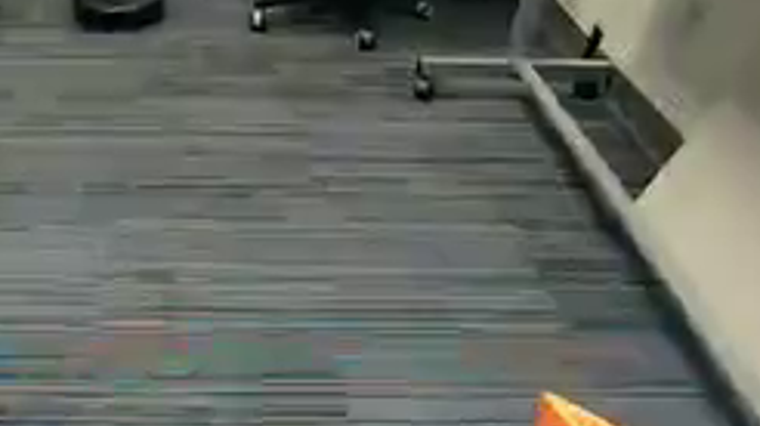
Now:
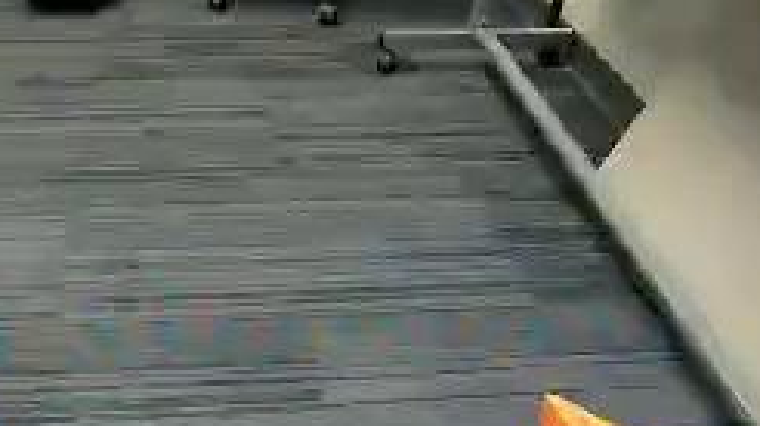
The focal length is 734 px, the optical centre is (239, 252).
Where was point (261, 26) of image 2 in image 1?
[299, 48]
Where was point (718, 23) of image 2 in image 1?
[759, 61]
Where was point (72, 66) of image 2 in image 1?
[116, 81]
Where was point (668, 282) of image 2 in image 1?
[703, 316]
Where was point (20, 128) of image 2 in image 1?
[64, 139]
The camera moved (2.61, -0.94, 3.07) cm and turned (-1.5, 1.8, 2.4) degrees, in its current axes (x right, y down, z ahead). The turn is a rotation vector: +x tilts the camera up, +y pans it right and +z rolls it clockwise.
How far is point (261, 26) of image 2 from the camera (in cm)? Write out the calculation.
Match in image 1: (299, 48)
Lens distortion: small
Without the rotation = (299, 48) rotated by (1.5, -1.8, -2.4) degrees = (267, 26)
Shift in x = 267 - 261 = 6 px, too small to triangulate
Depth ~ 230.5 cm
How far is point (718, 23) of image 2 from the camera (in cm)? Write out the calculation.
Match in image 1: (759, 61)
Lens distortion: small
Without the rotation = (759, 61) rotated by (1.5, -1.8, -2.4) degrees = (720, 24)
Shift in x = 720 - 718 = 2 px, too small to triangulate
Depth ~ 134.5 cm
